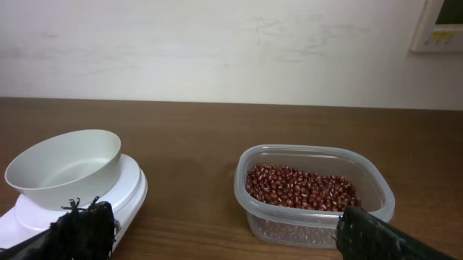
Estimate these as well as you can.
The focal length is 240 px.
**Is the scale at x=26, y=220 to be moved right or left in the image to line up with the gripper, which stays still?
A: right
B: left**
A

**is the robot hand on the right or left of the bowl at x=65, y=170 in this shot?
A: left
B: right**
B

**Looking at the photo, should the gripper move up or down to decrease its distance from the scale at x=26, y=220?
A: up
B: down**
B

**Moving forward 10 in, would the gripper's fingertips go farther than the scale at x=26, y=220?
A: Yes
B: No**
A

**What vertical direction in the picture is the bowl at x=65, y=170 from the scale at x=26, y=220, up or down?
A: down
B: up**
B

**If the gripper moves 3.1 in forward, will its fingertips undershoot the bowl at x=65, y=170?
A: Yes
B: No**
A

